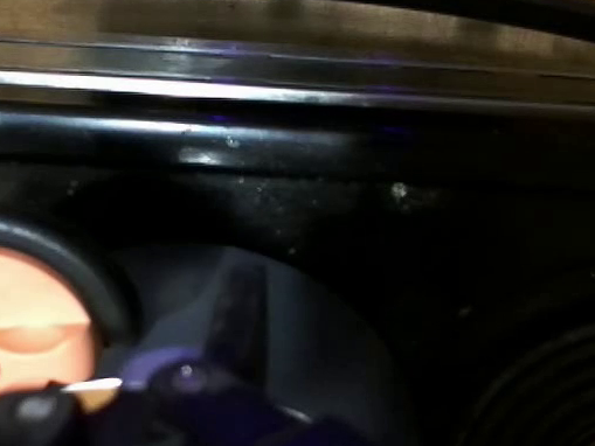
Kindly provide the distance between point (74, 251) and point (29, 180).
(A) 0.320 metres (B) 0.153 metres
B
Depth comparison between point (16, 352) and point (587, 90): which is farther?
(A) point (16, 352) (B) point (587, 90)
B
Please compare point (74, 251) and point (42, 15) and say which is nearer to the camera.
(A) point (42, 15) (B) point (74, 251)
B
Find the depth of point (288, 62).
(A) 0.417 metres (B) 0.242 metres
A
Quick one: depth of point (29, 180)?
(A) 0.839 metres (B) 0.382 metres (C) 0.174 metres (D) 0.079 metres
B
